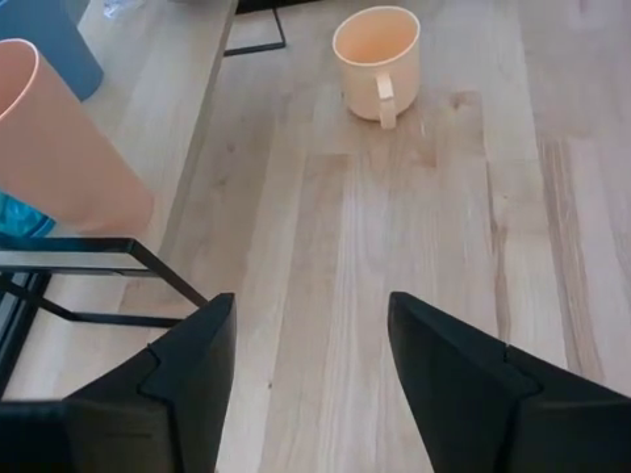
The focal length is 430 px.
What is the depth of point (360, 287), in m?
0.40
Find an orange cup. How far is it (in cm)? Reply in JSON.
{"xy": [4, 122], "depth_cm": 20.3}
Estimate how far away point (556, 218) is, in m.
0.38
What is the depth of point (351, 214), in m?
0.44
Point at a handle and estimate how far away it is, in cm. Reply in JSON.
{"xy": [384, 80], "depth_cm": 41.0}
